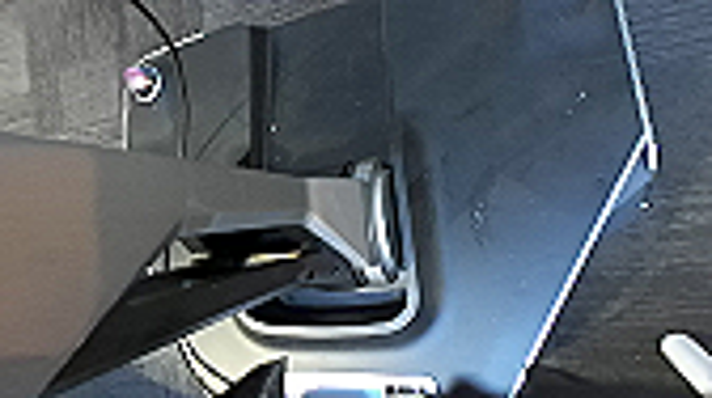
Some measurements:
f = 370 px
Estimate the distance between the camera and the surface at column 434, row 146. Answer in inches.

15.9 inches.

Which is further off, the surface at column 451, row 95 or the surface at column 230, row 74?

The surface at column 230, row 74.

what is distance of the surface at column 358, row 23 to the camera
Answer in inches.

19.8 inches.

which is deeper the surface at column 307, row 294 or the surface at column 531, row 336

The surface at column 307, row 294.

Where along the depth axis is the surface at column 561, row 213, counting from the camera (inches)?

14.0 inches.

